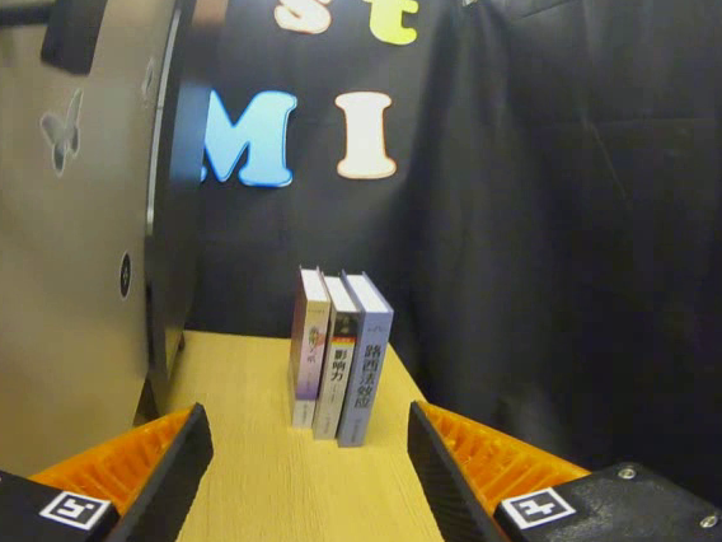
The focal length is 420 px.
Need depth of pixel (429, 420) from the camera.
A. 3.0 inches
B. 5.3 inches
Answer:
B.
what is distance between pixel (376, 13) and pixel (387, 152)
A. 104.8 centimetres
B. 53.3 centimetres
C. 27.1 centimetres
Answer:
B.
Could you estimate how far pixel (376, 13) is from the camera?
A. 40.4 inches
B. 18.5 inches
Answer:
A.
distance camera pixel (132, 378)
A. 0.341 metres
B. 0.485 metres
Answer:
A.
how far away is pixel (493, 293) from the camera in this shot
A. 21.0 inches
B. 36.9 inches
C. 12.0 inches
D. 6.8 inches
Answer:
B.
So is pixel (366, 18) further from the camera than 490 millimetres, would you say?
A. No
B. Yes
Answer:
B.
